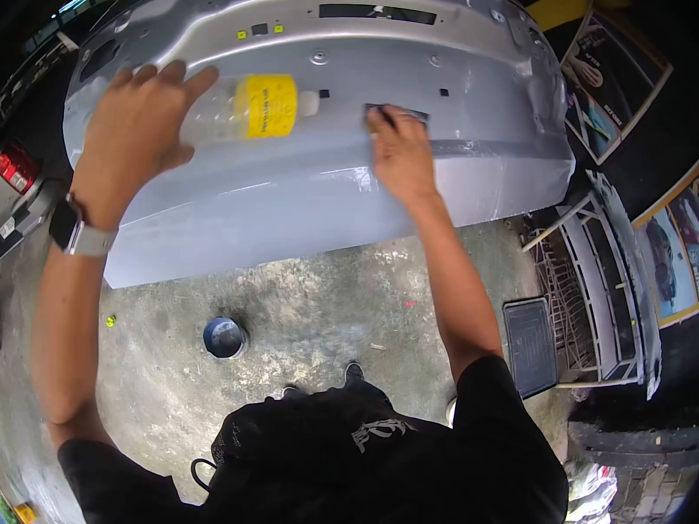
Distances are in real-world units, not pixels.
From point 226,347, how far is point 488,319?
50.55 inches

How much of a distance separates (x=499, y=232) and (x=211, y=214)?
6.933 feet

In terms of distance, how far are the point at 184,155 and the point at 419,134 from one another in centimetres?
31.8

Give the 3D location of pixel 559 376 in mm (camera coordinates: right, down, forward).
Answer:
(1708, 878, 1528)

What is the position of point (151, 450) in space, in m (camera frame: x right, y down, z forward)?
(-1.272, 1.212, 1.062)

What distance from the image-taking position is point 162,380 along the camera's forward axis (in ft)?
4.180

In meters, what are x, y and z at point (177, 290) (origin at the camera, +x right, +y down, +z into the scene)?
(-1.130, 0.178, 1.520)

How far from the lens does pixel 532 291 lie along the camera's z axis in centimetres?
177.7

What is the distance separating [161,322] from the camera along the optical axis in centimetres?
140.3

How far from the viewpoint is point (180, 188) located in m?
0.331

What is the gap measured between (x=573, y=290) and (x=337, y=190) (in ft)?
7.930

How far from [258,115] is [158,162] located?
0.109 m

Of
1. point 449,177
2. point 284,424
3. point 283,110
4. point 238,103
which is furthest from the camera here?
point 449,177

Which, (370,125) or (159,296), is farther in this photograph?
(159,296)

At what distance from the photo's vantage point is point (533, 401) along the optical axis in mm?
1445

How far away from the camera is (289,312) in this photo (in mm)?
1535

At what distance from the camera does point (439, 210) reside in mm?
365

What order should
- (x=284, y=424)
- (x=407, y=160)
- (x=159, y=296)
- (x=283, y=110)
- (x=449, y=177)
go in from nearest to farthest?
(x=283, y=110) → (x=284, y=424) → (x=407, y=160) → (x=449, y=177) → (x=159, y=296)

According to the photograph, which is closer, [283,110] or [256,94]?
[256,94]

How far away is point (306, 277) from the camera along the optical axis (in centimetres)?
165.6

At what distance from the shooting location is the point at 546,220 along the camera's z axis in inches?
69.87

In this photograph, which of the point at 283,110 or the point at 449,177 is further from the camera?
the point at 449,177

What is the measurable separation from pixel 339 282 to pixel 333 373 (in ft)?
1.780
